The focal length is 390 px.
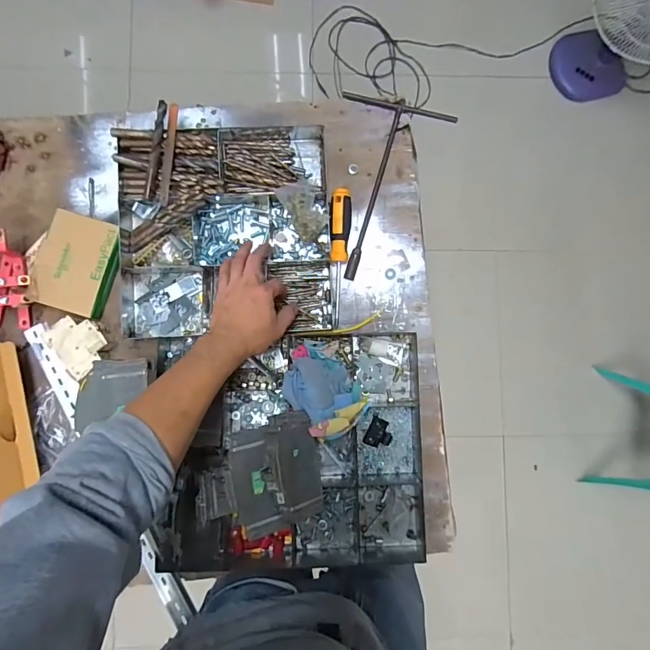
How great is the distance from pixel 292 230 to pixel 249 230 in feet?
0.21

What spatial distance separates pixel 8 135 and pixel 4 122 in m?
0.03

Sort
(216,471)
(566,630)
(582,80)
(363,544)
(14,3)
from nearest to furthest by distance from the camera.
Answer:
(216,471)
(363,544)
(582,80)
(14,3)
(566,630)

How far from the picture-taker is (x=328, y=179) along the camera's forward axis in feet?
1.96

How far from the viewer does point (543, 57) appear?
126.7 centimetres

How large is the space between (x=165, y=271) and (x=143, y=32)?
115.0 cm

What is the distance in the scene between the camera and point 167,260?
585 millimetres

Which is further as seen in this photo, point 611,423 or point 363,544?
point 611,423

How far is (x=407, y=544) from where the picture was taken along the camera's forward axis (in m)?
0.56

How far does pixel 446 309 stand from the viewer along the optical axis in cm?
145.1

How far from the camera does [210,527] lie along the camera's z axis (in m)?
0.52

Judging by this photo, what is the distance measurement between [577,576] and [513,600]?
327 mm

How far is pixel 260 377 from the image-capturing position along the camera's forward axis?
1.883ft

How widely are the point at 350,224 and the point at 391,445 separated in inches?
13.21

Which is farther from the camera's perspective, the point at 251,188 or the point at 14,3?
the point at 14,3

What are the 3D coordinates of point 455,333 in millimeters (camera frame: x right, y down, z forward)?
(473, 32, 1423)

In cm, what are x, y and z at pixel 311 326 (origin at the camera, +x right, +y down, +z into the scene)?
(-2.0, 0.3, 58.7)

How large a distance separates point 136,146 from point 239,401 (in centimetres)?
40.1

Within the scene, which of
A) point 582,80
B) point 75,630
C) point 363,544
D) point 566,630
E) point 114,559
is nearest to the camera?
point 75,630

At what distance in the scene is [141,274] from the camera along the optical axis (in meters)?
0.59

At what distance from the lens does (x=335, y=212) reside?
22.57 inches

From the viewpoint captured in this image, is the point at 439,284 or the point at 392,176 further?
the point at 439,284

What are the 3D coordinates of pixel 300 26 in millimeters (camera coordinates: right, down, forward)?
(-83, -995, 1308)
